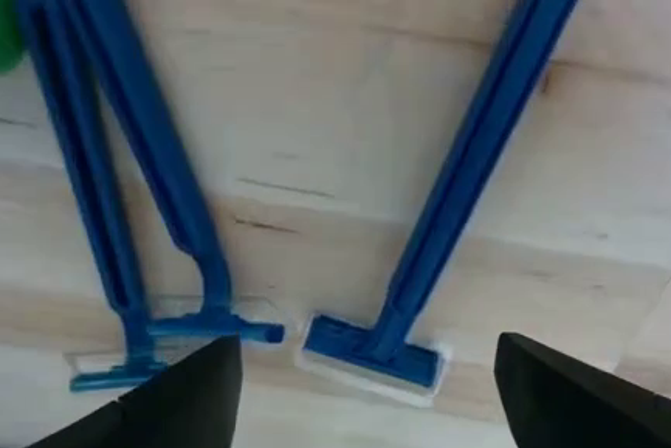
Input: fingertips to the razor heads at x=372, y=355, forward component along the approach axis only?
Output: about 3.4 centimetres
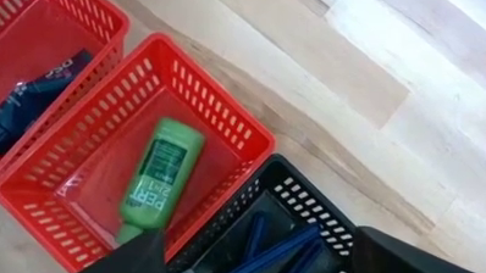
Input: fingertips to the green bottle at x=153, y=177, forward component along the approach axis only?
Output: about 17.1 centimetres
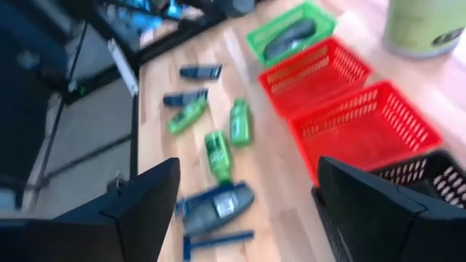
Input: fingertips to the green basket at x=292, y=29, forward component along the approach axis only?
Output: about 42.6 centimetres
